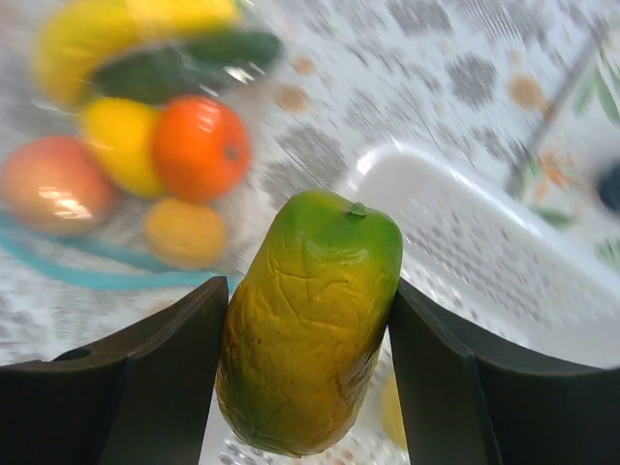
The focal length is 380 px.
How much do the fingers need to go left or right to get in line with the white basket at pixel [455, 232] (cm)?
Probably 11.4 centimetres right.
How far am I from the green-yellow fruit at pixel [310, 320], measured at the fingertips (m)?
The green-yellow fruit at pixel [310, 320] is 0.035 metres away.
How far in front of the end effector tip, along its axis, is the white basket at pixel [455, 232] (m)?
Roughly 0.111 metres ahead of the tips.
